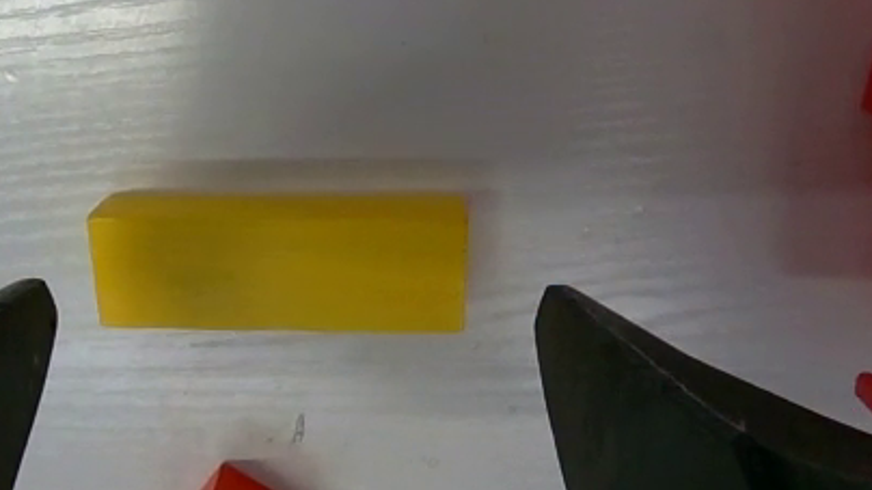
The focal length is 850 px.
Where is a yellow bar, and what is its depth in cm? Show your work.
Pixel: (339, 264)
Endpoints: (93, 262), (465, 262)
Size in pixels = 465 - 93 = 372 px
Actual size ~ 7.4 cm
Depth = focal length * actual size / size in pixels = 850 * 7.4 / 372 = 16.9 cm
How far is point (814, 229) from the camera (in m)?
0.167
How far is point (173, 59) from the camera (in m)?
0.168
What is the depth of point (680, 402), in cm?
9.2
